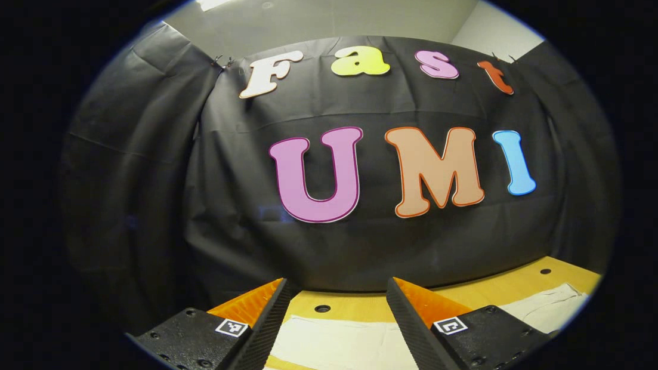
1. Let me check the distance from the point at (x=320, y=170) to the point at (x=328, y=101).
a) 57 millimetres
b) 290 millimetres
c) 168 millimetres
d) 98 millimetres
b)
2. What distance is there between the point at (x=289, y=210) and the point at (x=340, y=284)?
a) 340 millimetres
b) 191 millimetres
a)
3. Estimate how far from the lens the point at (x=346, y=129) is.
a) 404 millimetres
b) 571 millimetres
c) 286 millimetres
b)
